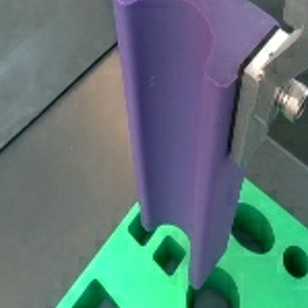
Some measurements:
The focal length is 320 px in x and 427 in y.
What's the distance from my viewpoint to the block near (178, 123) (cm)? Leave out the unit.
16.0
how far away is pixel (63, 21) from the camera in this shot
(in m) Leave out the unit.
0.542
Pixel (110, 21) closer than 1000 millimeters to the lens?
Yes.
